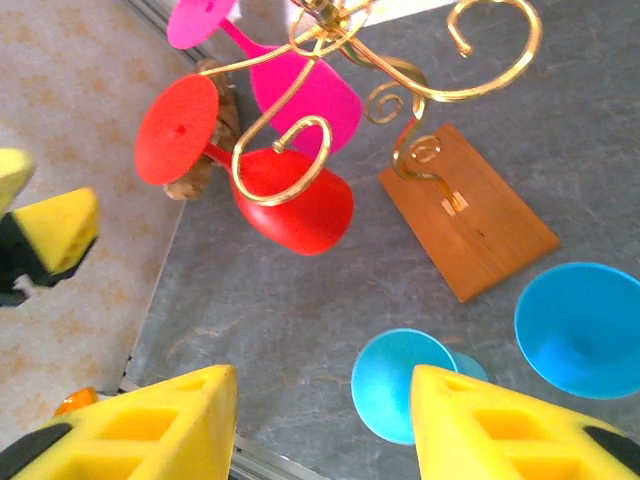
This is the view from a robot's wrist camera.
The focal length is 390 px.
In this wrist-cam shot, is the blue cup @ (x=578, y=310) on the left or the right side of the fingers?
Answer:
right
Would moving the gripper 30 centimetres in its pointing direction leave it still before the blue cup @ (x=578, y=310)?
Answer:
No.
